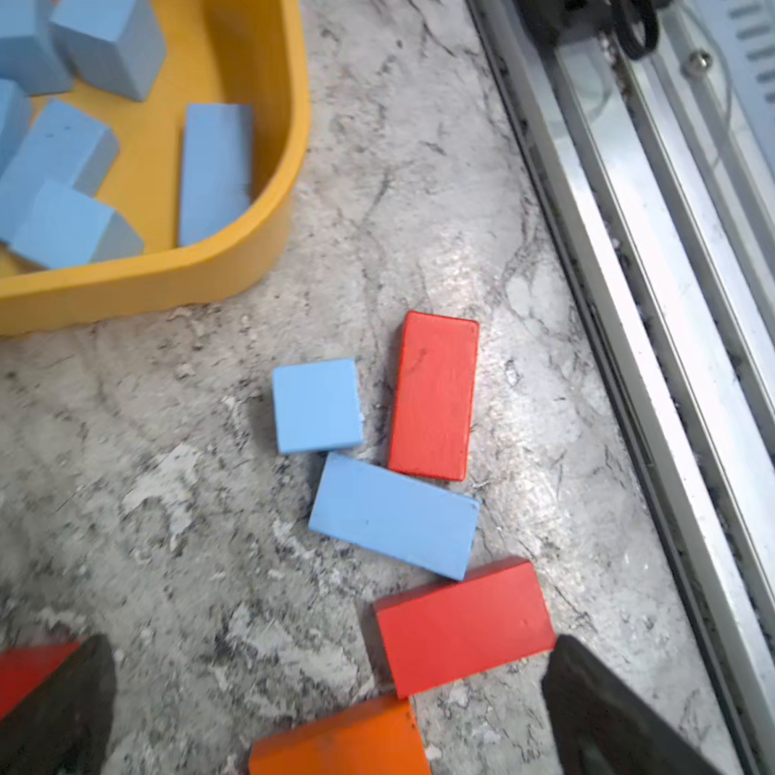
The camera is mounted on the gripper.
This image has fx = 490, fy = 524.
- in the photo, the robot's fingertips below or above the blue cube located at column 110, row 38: below
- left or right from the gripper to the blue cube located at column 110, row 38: left
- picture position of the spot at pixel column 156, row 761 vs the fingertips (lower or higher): lower
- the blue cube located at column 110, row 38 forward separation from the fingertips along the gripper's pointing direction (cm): 16
